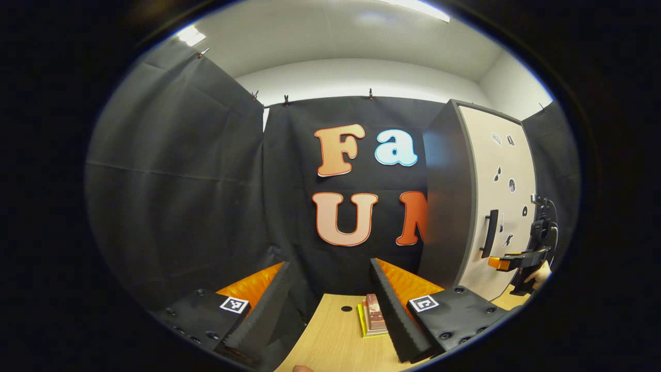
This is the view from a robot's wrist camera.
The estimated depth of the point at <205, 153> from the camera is 0.50 m.
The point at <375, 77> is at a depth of 1.17 m.
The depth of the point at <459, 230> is 0.35 m.
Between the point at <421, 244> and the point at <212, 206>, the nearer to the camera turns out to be the point at <212, 206>.
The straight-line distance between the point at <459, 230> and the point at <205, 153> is 0.91 m.
